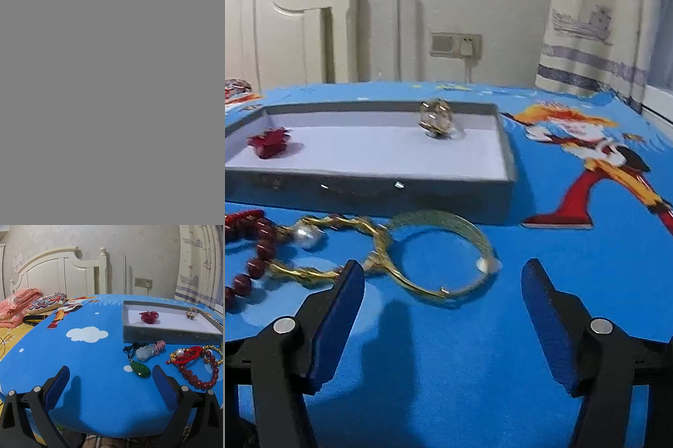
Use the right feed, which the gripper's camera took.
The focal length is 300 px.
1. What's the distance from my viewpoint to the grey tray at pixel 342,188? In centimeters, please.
18 centimeters
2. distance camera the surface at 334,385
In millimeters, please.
103 millimeters
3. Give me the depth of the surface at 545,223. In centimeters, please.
19 centimeters
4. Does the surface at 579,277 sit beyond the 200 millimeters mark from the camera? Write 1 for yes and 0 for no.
0
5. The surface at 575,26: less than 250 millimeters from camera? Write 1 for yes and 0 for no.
0
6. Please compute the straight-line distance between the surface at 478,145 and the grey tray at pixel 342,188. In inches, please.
6 inches
